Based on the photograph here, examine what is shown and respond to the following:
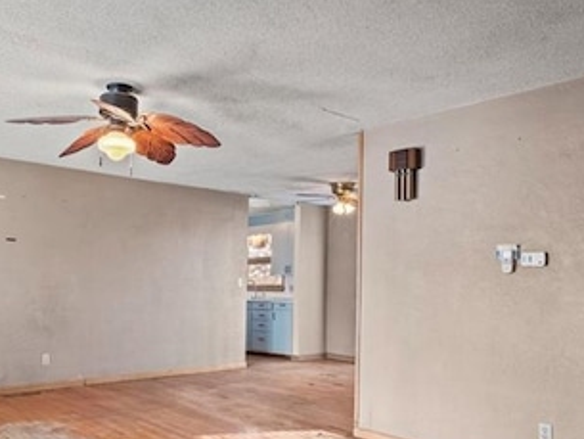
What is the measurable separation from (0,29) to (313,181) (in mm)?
4540

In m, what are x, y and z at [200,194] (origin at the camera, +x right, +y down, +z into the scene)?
(-1.27, -0.31, 7.43)

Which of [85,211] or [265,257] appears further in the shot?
[265,257]

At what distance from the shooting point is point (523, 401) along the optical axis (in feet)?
11.4

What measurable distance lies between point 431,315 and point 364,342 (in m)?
0.62

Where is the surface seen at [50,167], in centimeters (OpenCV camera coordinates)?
(-268, -56, 595)

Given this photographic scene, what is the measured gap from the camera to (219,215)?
301 inches

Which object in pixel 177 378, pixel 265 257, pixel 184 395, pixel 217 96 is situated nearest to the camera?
pixel 217 96

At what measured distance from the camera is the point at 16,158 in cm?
559

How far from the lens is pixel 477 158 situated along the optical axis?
3.90m

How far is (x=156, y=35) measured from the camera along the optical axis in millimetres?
2847

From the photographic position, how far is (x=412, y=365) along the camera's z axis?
13.2ft

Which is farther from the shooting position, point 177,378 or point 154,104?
point 177,378

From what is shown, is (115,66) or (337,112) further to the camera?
(337,112)

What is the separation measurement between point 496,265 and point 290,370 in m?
4.40

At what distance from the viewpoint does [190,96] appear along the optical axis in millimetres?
3776

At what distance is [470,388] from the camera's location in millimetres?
3707

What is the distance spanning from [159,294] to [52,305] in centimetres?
140

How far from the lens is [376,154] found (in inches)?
177

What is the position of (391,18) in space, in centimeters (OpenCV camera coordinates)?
(45, -92, 275)

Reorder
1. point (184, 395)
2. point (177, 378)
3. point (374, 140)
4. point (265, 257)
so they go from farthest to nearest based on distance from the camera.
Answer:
point (265, 257) > point (177, 378) > point (184, 395) > point (374, 140)

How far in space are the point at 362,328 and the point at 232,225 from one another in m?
3.78

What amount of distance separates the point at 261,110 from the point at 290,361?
5216 mm
